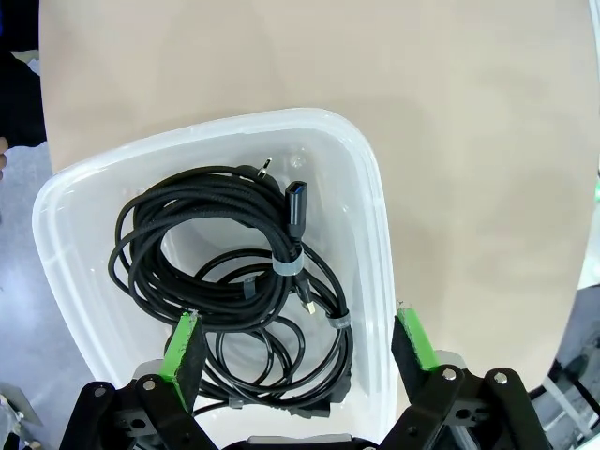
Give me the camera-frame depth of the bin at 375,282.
approximately 0.196 m
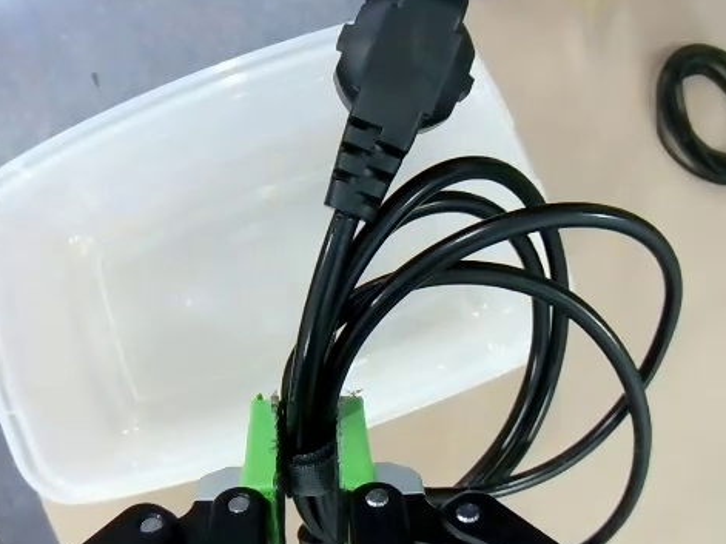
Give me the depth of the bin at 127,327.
approximately 0.383 m
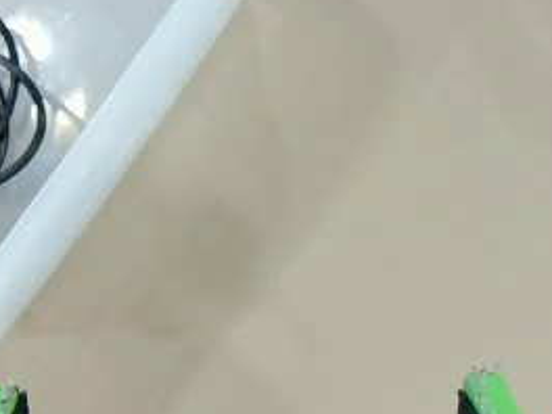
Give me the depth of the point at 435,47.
approximately 0.452 m
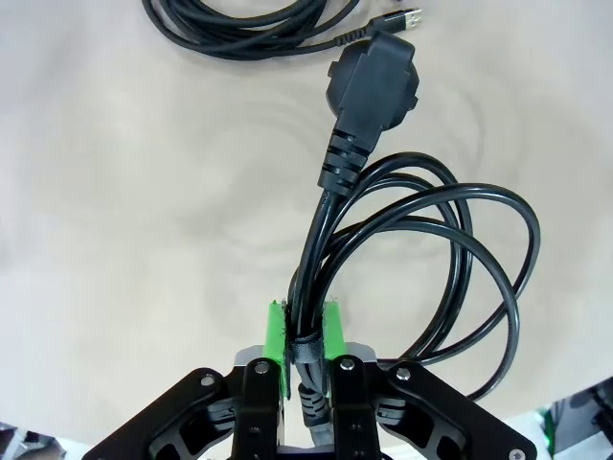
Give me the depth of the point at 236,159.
approximately 0.209 m
